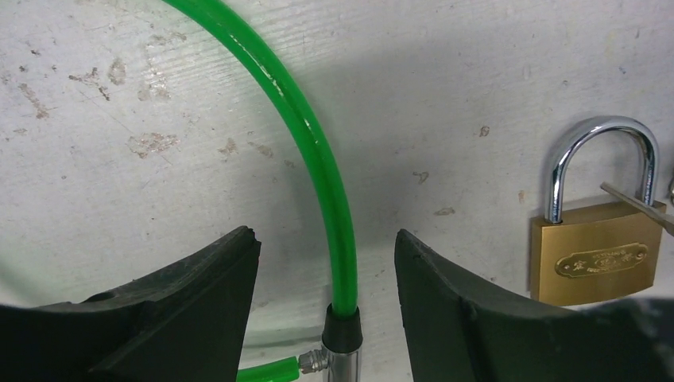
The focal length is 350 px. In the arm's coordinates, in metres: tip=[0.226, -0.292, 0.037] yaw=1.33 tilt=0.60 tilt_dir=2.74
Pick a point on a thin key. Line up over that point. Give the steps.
Thin key: pixel (660, 218)
Spot straight below the gripper: (321, 222)
Offset right in the image ≈ 0.167 m
Offset up in the image ≈ 0.001 m
Image right, in the arm's axes = (cos(yaw), sin(yaw)) = (cos(1.33), sin(1.33)) = (0.238, 0.971)
Image up, in the arm's axes = (-sin(yaw), cos(yaw)) = (-0.971, 0.238)
Move = offset right × image right + offset up × image up = 0.167 × (0.238, 0.971) + 0.001 × (-0.971, 0.238) = (0.039, 0.162) m
Target = tip + move = (0.226, -0.292) + (0.039, 0.162) = (0.265, -0.130) m
Length of the move = √(0.039² + 0.162²) = 0.167 m
Already lined up (within 0.02 m)? 0.167 ≥ 0.02, so no
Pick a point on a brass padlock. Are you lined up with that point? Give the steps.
Brass padlock: pixel (595, 248)
Spot straight below the gripper: (321, 222)
Offset right in the image ≈ 0.142 m
Offset up in the image ≈ -0.018 m
Image right, in the arm's axes = (cos(yaw), sin(yaw)) = (cos(1.33), sin(1.33)) = (0.238, 0.971)
Image up, in the arm's axes = (-sin(yaw), cos(yaw)) = (-0.971, 0.238)
Move = offset right × image right + offset up × image up = 0.142 × (0.238, 0.971) + (-0.018) × (-0.971, 0.238) = (0.051, 0.134) m
Target = tip + move = (0.226, -0.292) + (0.051, 0.134) = (0.277, -0.158) m
Length of the move = √(0.051² + 0.134²) = 0.143 m
Lined up (within 0.02 m)? 0.143 ≥ 0.02, so no
